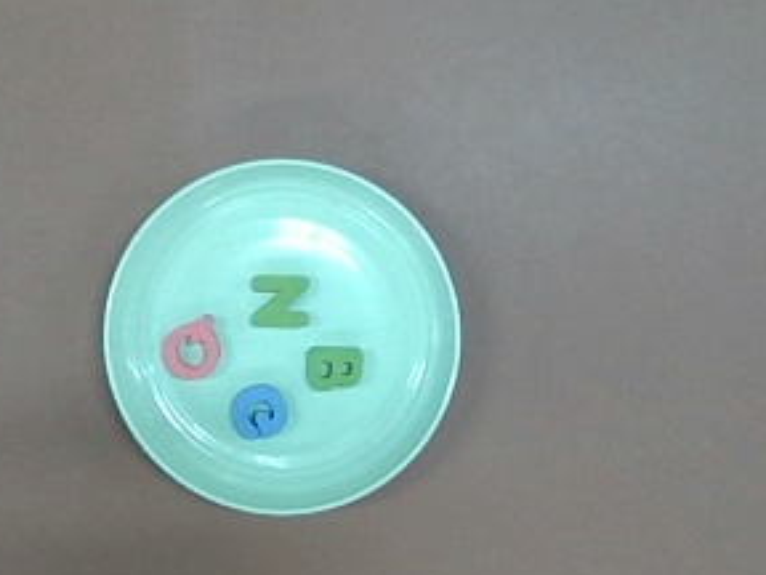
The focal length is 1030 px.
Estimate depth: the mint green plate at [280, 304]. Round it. roughly 59 centimetres
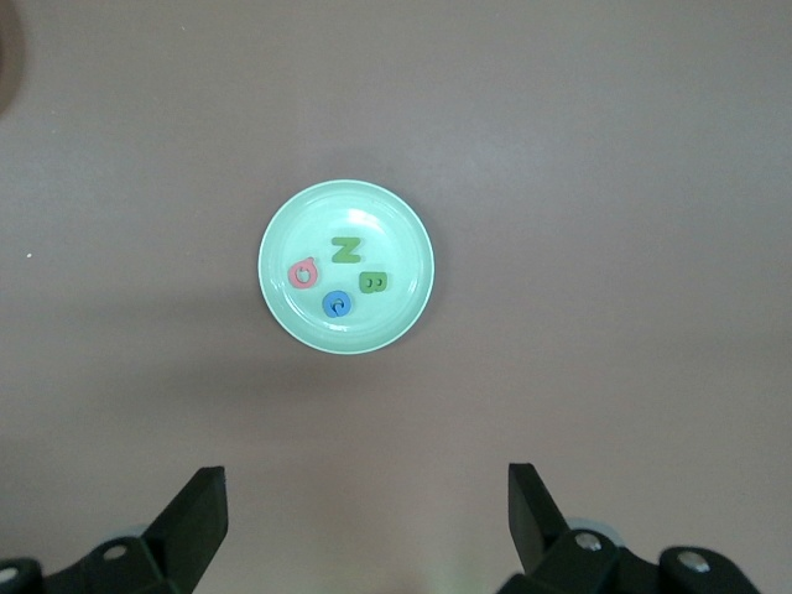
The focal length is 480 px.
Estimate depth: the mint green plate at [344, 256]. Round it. roughly 56 centimetres
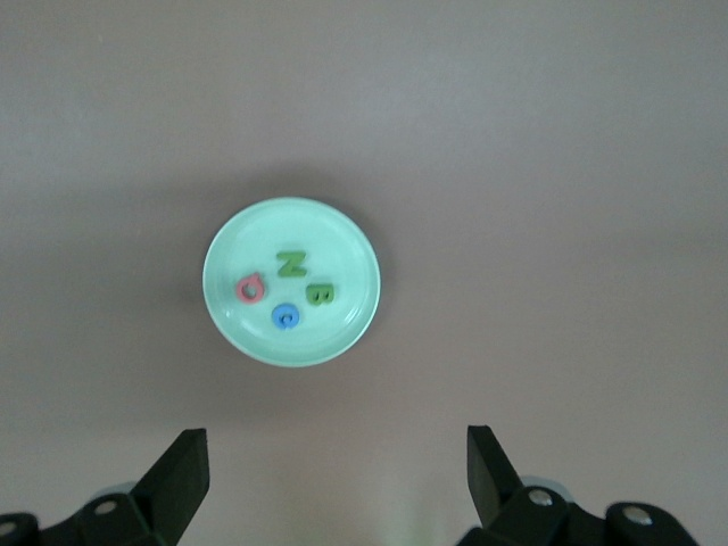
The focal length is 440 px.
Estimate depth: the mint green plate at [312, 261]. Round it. roughly 51 centimetres
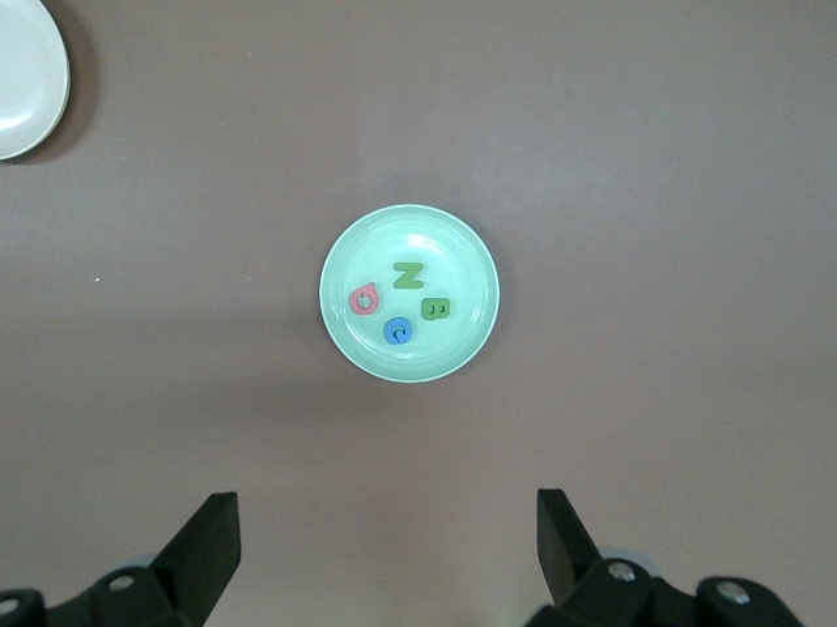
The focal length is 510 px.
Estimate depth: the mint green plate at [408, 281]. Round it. roughly 58 centimetres
